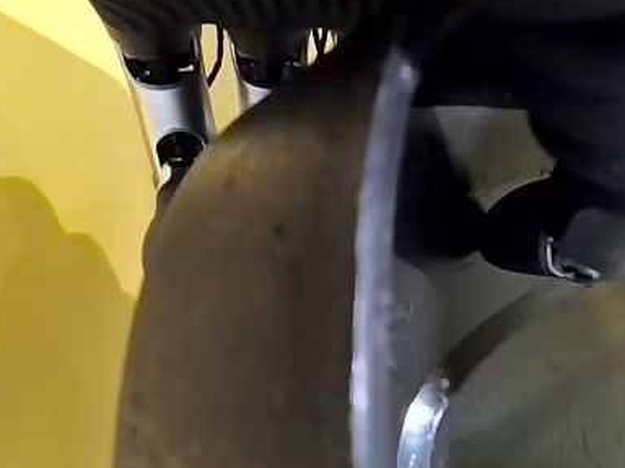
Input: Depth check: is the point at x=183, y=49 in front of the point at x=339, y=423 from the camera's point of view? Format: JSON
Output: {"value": false}
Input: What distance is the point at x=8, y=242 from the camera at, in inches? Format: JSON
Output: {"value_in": 5.0}
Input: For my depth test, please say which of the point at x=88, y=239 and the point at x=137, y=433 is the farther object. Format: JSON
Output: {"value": "point at x=88, y=239"}
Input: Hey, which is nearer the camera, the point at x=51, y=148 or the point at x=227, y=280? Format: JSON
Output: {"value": "point at x=227, y=280"}
